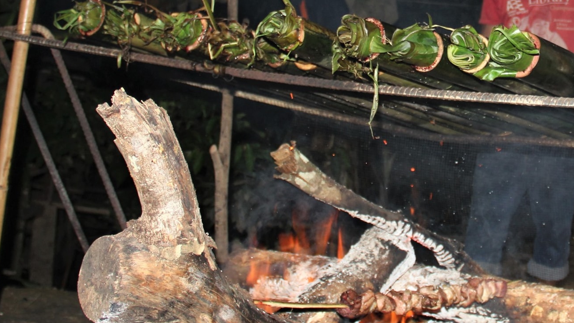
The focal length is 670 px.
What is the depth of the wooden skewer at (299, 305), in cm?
238.7
